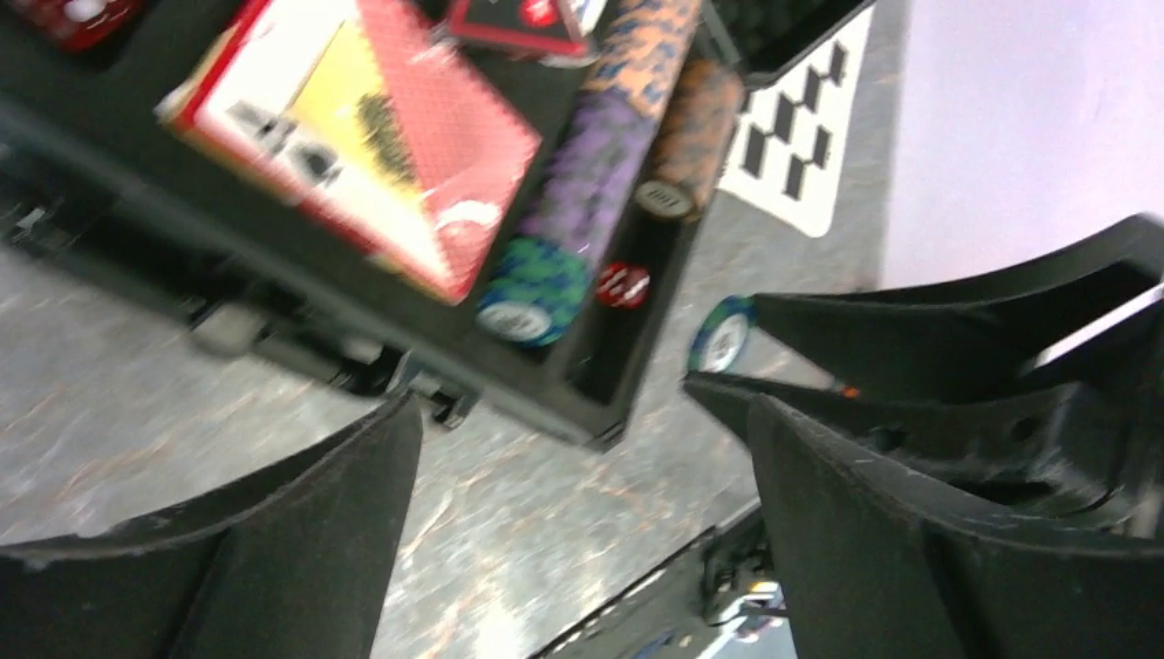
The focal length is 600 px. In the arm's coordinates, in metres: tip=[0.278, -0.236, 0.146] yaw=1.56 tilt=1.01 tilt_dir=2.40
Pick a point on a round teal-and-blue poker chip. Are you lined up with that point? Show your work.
Round teal-and-blue poker chip: pixel (721, 337)
Where the gripper would land if it went straight down: (433, 360)
Gap right in the picture ~ 0.086 m
Gap up in the picture ~ 0.002 m
Picture right, in the arm's axes = (cos(yaw), sin(yaw)) = (cos(1.56), sin(1.56)) = (0.011, 1.000)
Picture up, in the arm's axes = (-sin(yaw), cos(yaw)) = (-1.000, 0.011)
Move = gap right * picture right + gap up * picture up = 0.086 * (0.011, 1.000) + 0.002 * (-1.000, 0.011) = (-0.001, 0.086) m
Target = tip + move = (0.278, -0.236) + (-0.001, 0.086) = (0.277, -0.150) m
Length of the move = sqrt((-0.001)**2 + 0.086**2) = 0.086 m
Lined up (within 0.02 m)? 0.086 >= 0.02, so no
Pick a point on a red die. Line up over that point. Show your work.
Red die: pixel (623, 280)
Where the gripper would land if it went straight down: (433, 360)
Gap right in the picture ~ 0.111 m
Gap up in the picture ~ 0.015 m
Picture right, in the arm's axes = (cos(yaw), sin(yaw)) = (cos(1.56), sin(1.56)) = (0.011, 1.000)
Picture up, in the arm's axes = (-sin(yaw), cos(yaw)) = (-1.000, 0.011)
Move = gap right * picture right + gap up * picture up = 0.111 * (0.011, 1.000) + 0.015 * (-1.000, 0.011) = (-0.014, 0.111) m
Target = tip + move = (0.278, -0.236) + (-0.014, 0.111) = (0.264, -0.125) m
Length of the move = sqrt((-0.014)**2 + 0.111**2) = 0.112 m
Lined up before the move (within 0.02 m)? 0.112 >= 0.02, so no
